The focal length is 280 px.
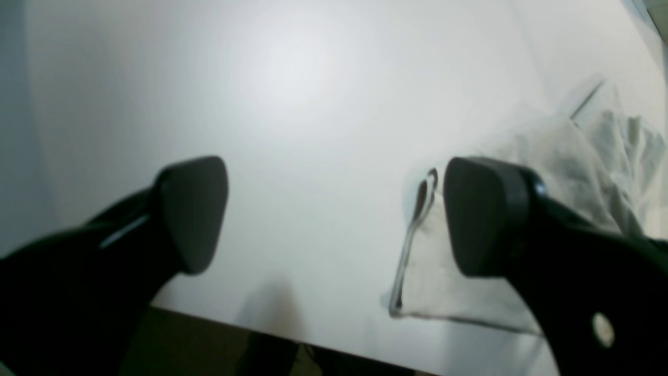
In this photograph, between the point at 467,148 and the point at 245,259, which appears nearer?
the point at 245,259

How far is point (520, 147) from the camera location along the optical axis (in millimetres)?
331

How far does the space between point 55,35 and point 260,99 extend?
12.4cm

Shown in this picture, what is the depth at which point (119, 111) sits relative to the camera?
18.2 cm

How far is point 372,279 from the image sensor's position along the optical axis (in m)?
0.26

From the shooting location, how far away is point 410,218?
27.4 centimetres

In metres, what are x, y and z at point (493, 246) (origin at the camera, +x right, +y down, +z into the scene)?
(0.038, 0.014, 0.070)

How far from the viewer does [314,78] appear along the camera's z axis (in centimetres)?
23.5

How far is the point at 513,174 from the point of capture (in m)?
0.07

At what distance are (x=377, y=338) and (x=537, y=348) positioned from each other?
23.5 cm

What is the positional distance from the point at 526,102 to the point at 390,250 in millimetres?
250

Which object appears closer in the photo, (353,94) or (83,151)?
(83,151)

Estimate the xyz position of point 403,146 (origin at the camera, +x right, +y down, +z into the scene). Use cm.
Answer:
(6.0, -4.2, 27.0)

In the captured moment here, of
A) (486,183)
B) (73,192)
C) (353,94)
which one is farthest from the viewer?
(353,94)

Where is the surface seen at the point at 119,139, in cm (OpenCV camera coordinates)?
(-14.3, -3.4, 18.2)

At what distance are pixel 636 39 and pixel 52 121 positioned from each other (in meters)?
0.74

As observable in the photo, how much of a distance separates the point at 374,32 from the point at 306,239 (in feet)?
0.64

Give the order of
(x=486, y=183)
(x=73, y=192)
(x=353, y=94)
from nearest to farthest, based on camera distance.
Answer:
(x=486, y=183)
(x=73, y=192)
(x=353, y=94)

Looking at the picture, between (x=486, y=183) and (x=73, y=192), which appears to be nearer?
(x=486, y=183)

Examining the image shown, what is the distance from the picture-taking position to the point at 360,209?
0.25 metres

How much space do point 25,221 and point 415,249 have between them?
28.6cm

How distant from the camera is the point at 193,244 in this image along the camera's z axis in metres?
0.08

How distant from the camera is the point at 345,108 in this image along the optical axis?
246 millimetres
